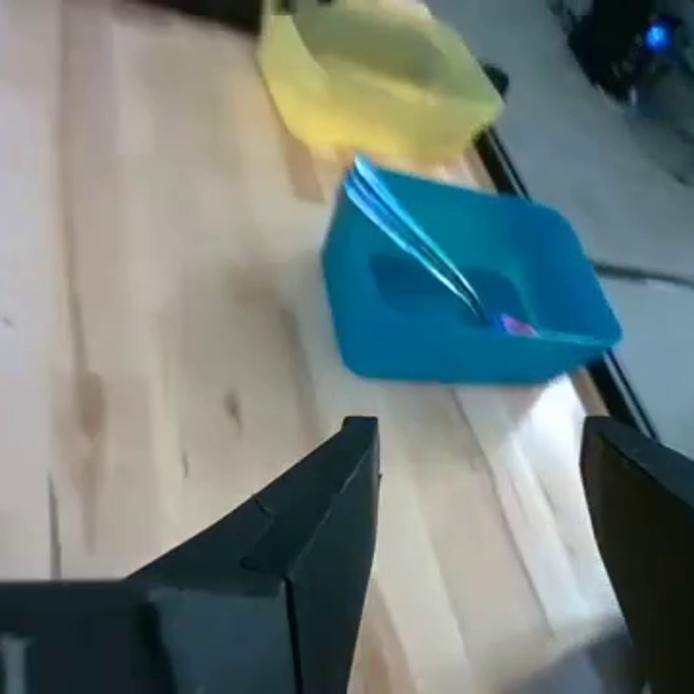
(1) From the TCP, which is closer: the yellow bin at (382, 89) or the blue bin at (411, 338)?
Solution: The blue bin.
